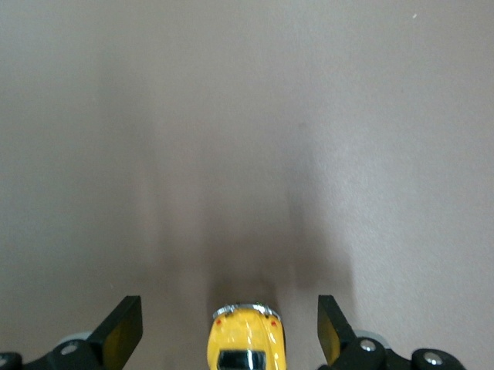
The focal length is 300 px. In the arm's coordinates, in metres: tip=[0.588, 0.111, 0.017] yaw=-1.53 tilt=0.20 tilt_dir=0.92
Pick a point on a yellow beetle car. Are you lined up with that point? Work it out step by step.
Yellow beetle car: at (245, 341)
Going straight down, the gripper lands at: (239, 287)
Offset right in the image ≈ 0.009 m
Offset up in the image ≈ -0.018 m
Image right, in the arm's axes = (cos(yaw), sin(yaw)) = (cos(-1.53), sin(-1.53)) = (0.041, -0.999)
Image up, in the arm's axes = (-sin(yaw), cos(yaw)) = (0.999, 0.041)
Move = offset right · image right + offset up · image up = 0.009 · (0.041, -0.999) + (-0.018) · (0.999, 0.041) = (-0.018, -0.010) m
Target = tip + move = (0.588, 0.111) + (-0.018, -0.010) = (0.570, 0.101) m
Distance to move = √((-0.018)² + (-0.010)²) = 0.021 m
Lined up (within 0.02 m)? 0.021 ≥ 0.02, so no
